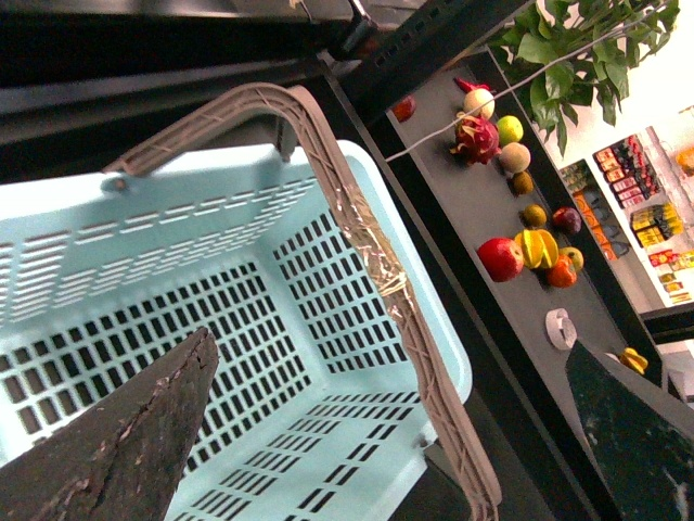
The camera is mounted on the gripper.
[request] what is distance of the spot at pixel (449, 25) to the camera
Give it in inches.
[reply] 23.4 in
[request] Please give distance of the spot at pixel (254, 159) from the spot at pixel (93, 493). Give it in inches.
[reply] 11.4 in
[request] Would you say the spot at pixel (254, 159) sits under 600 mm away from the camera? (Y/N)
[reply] Y
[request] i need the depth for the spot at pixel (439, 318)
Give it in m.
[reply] 0.449 m
